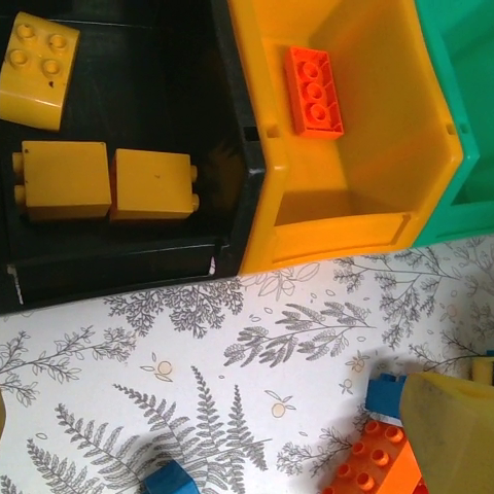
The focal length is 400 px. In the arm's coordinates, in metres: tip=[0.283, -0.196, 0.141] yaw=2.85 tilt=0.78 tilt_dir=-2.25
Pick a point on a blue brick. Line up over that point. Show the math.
Blue brick: pixel (171, 479)
Going straight down, the gripper lands at: (116, 371)
Offset right in the picture ≈ 0.024 m
Offset up in the picture ≈ -0.048 m
Picture right, in the arm's axes = (cos(yaw), sin(yaw)) = (cos(2.85), sin(2.85)) = (-0.958, 0.287)
Picture up, in the arm's axes = (-sin(yaw), cos(yaw)) = (-0.287, -0.958)
Move = offset right × picture right + offset up × picture up = 0.024 × (-0.958, 0.287) + (-0.048) × (-0.287, -0.958) = (-0.009, 0.053) m
New position = tip + move = (0.283, -0.196) + (-0.009, 0.053) = (0.274, -0.143) m
Length of the move = √((-0.009)² + 0.053²) = 0.054 m
Already lined up (within 0.02 m)? 0.054 ≥ 0.02, so no
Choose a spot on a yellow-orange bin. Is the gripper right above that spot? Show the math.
Yellow-orange bin: pixel (360, 192)
Going straight down, the gripper lands at: (116, 371)
Offset right in the picture ≈ 0.156 m
Offset up in the picture ≈ 0.112 m
Picture right, in the arm's axes = (cos(yaw), sin(yaw)) = (cos(2.85), sin(2.85)) = (-0.958, 0.287)
Picture up, in the arm's axes = (-sin(yaw), cos(yaw)) = (-0.287, -0.958)
Move = offset right × picture right + offset up × picture up = 0.156 × (-0.958, 0.287) + 0.112 × (-0.287, -0.958) = (-0.182, -0.063) m
New position = tip + move = (0.283, -0.196) + (-0.182, -0.063) = (0.101, -0.259) m
Length of the move = √((-0.182)² + (-0.063)²) = 0.193 m
Lined up (within 0.02 m)? 0.193 ≥ 0.02, so no
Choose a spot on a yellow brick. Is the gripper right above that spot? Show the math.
Yellow brick: pixel (38, 64)
Going straight down, the gripper lands at: (116, 371)
Offset right in the picture ≈ -0.050 m
Offset up in the picture ≈ 0.154 m
Picture right, in the arm's axes = (cos(yaw), sin(yaw)) = (cos(2.85), sin(2.85)) = (-0.958, 0.287)
Picture up, in the arm's axes = (-sin(yaw), cos(yaw)) = (-0.287, -0.958)
Move = offset right × picture right + offset up × picture up = -0.050 × (-0.958, 0.287) + 0.154 × (-0.287, -0.958) = (0.004, -0.162) m
New position = tip + move = (0.283, -0.196) + (0.004, -0.162) = (0.287, -0.358) m
Length of the move = √(0.004² + (-0.162)²) = 0.162 m
Lined up (within 0.02 m)? 0.162 ≥ 0.02, so no
